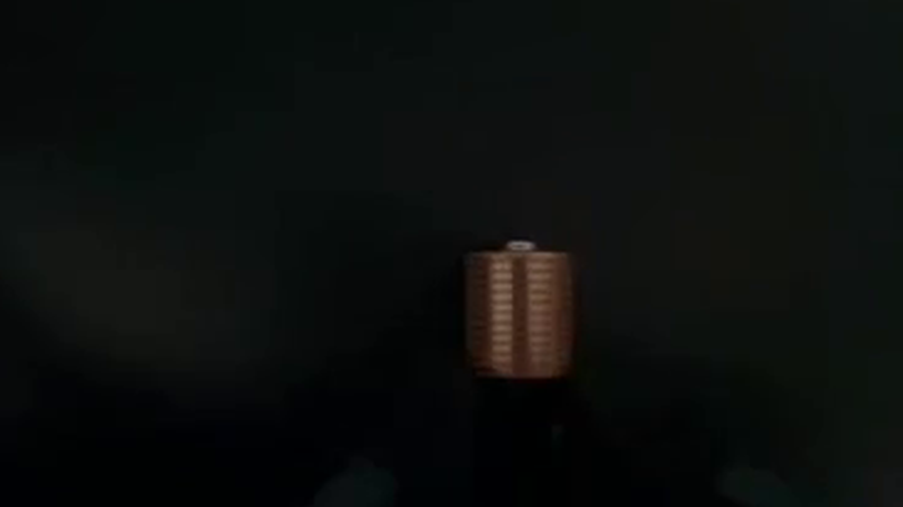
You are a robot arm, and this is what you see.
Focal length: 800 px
From this photo, how wide is the copper-ended battery? Measure in millimeters. No need to be exact.
about 13 mm
I'd like the distance from the camera to the copper-ended battery. Measure in millimeters. No need to be exact.
about 96 mm
